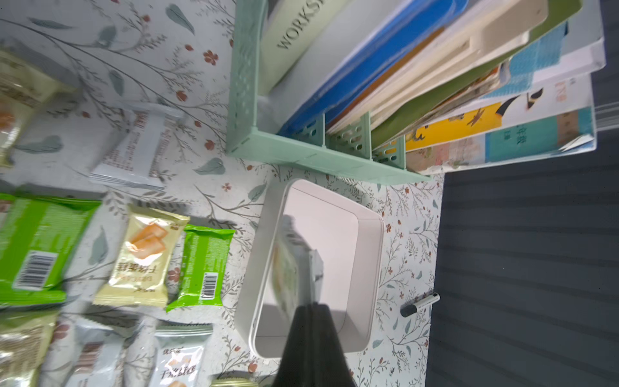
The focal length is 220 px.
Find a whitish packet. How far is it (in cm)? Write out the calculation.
Location: (181, 340)
Endpoints: (156, 353), (201, 358)
Apparent size = sqrt((201 - 156)^2 + (358 - 353)^2) = 45 px
True size: about 4.1 cm
Depth = focal length * true size / apparent size = 220 * 4.1 / 45 = 20.0 cm
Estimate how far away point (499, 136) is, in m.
0.278
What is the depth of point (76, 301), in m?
0.183
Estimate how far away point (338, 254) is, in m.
0.350
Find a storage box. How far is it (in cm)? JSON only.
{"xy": [338, 226], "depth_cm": 35.2}
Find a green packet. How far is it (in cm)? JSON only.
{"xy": [207, 242], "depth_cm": 23.3}
